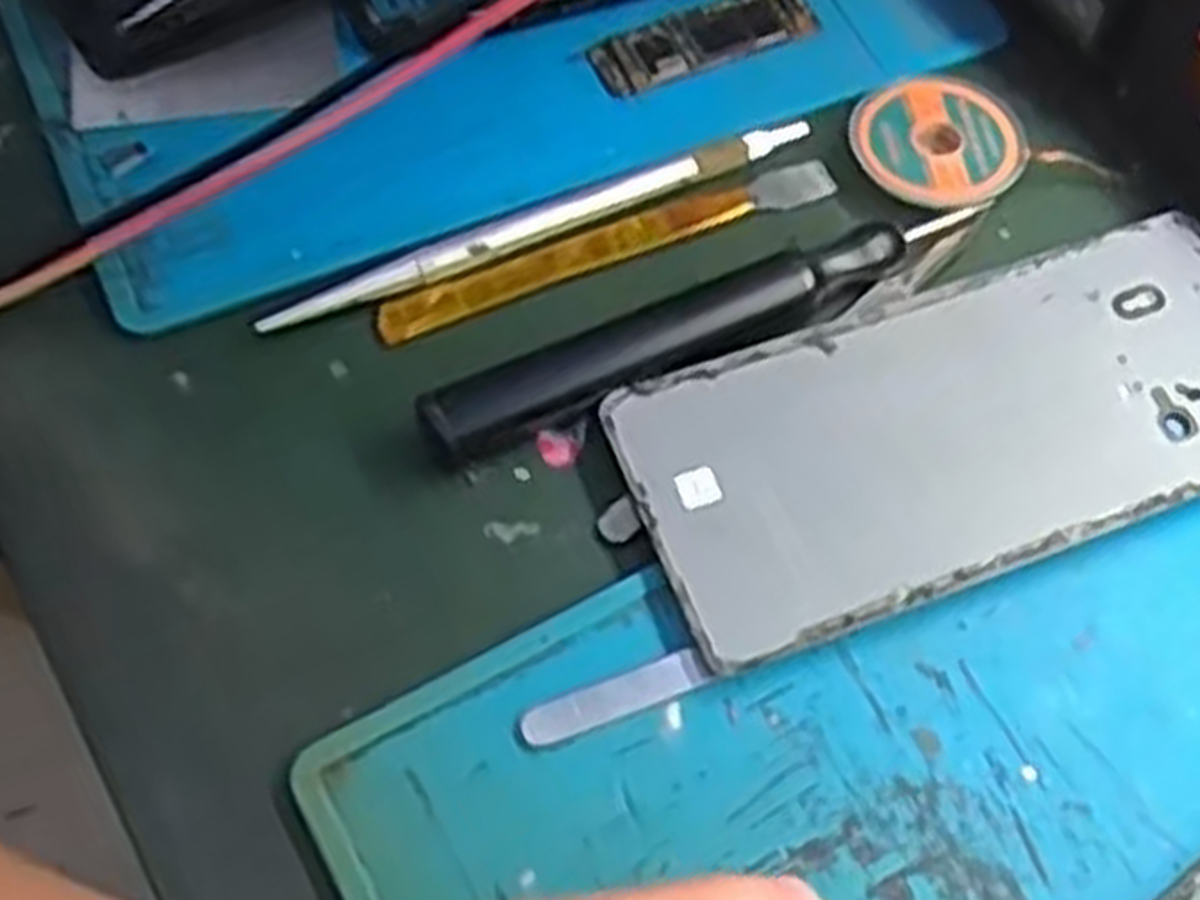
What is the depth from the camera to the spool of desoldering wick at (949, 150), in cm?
36.7
